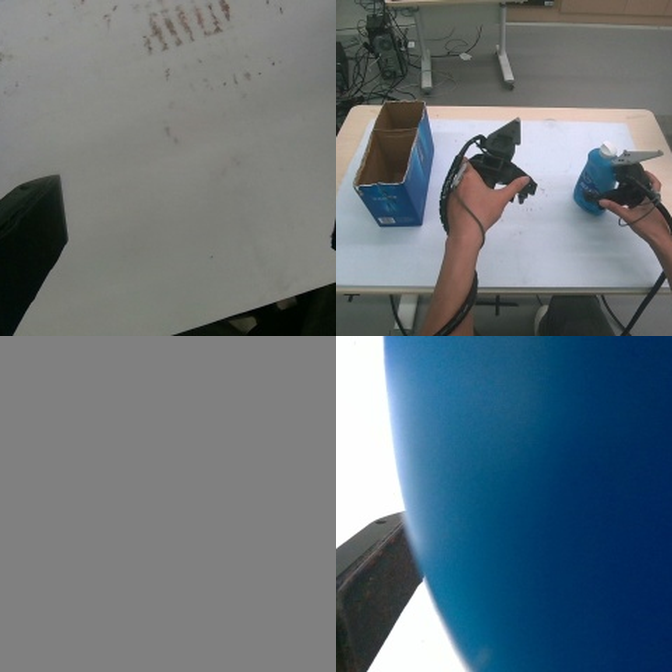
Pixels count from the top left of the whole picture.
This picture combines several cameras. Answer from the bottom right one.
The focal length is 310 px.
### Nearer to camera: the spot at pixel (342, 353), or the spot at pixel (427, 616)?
The nearer one is the spot at pixel (427, 616).

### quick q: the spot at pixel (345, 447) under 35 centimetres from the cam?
Yes.

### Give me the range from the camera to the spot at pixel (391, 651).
The camera is 15.7 centimetres from the spot at pixel (391, 651).

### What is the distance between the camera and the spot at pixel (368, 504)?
The camera is 20.9 centimetres from the spot at pixel (368, 504).

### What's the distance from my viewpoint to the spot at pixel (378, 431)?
Approximately 24.7 centimetres.

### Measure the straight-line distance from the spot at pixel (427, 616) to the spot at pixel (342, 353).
Around 28.3 centimetres, point to point.

